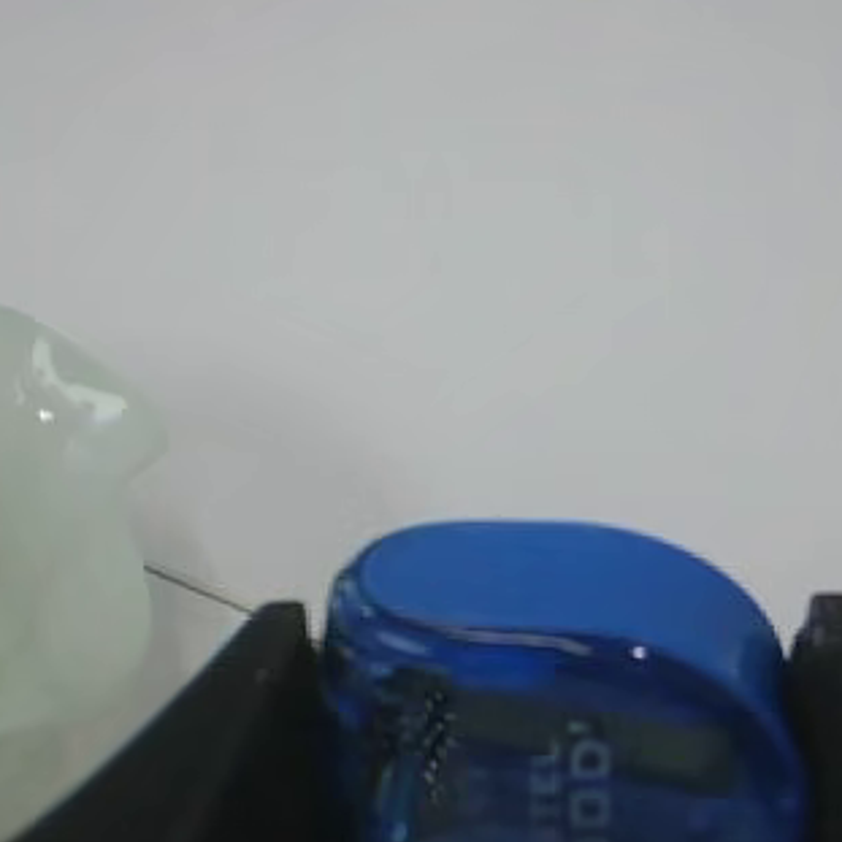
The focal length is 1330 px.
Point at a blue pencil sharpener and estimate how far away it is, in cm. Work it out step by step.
Location: (569, 767)
Opposite edges: (337, 749), (794, 749)
Size in the image = 794 - 337 = 457 px
Physical size ≈ 3.7 cm
Distance from the camera = focal length · physical size / size in the image = 1330 · 3.7 / 457 = 10.8 cm
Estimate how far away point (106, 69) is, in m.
0.612
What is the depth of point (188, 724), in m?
0.094
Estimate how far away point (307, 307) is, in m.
0.441
